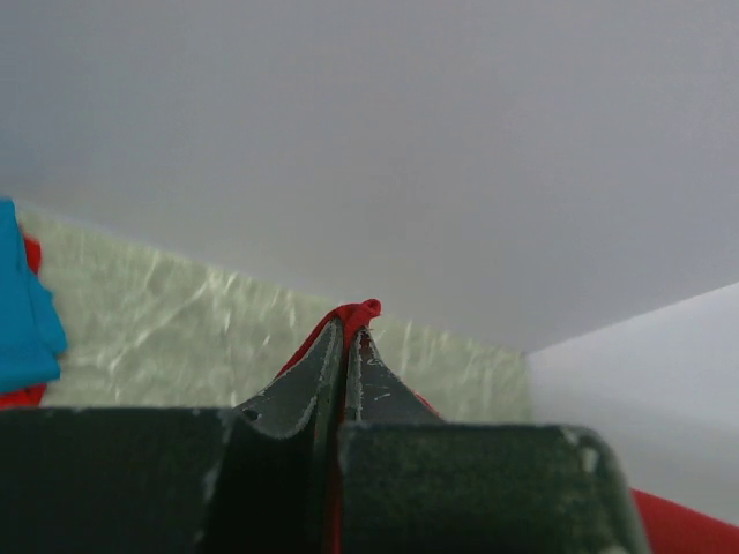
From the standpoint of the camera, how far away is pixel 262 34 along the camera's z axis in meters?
0.34

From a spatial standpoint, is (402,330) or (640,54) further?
(402,330)

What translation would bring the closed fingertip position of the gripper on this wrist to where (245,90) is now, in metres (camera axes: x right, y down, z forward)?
(-0.099, -0.180, 0.237)

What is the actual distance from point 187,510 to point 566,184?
1.814ft

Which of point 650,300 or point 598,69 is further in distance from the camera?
point 650,300

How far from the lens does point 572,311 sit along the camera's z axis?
823mm

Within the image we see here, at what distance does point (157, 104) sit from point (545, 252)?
515 millimetres

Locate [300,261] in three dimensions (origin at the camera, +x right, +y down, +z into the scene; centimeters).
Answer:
(-9.3, -2.6, 63.1)

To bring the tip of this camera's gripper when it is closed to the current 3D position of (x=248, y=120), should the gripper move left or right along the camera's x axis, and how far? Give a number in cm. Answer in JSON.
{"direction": "left", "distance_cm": 10.4}

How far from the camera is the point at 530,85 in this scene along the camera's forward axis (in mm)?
395

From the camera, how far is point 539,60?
1.224ft

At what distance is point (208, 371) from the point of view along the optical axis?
0.56 m

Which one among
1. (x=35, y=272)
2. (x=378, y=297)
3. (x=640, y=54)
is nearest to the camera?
(x=640, y=54)

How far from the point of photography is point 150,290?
55.2cm

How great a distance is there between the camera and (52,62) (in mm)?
357

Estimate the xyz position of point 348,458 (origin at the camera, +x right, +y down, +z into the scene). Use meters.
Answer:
(-0.001, 0.013, 0.032)

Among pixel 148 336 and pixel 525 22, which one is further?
pixel 148 336

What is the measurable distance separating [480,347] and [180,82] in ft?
2.40

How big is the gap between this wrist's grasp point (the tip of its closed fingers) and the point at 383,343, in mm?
613

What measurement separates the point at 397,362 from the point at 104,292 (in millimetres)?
446

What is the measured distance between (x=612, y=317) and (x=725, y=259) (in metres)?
0.22

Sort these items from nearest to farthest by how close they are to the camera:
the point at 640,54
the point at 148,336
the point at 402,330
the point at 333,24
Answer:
the point at 333,24, the point at 640,54, the point at 148,336, the point at 402,330

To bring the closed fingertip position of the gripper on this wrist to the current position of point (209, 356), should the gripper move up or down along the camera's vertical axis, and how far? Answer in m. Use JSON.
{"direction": "down", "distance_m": 0.078}

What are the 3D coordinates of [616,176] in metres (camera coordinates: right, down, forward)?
(0.278, -0.117, 0.503)

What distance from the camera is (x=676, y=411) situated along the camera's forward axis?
0.76 metres

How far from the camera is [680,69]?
15.24 inches

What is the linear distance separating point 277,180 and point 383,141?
12.4 cm
